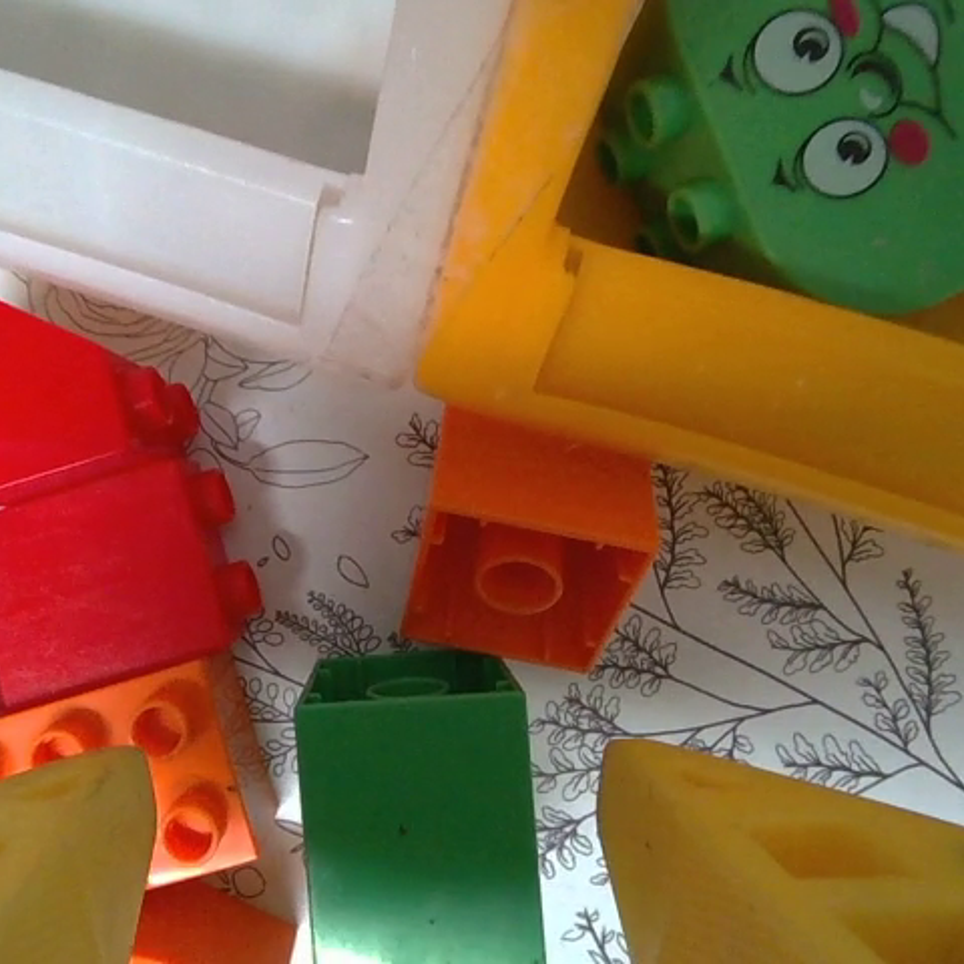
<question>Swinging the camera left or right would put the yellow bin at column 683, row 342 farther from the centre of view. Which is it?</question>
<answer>Left.</answer>
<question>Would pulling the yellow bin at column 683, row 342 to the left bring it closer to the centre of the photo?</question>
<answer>Yes.</answer>
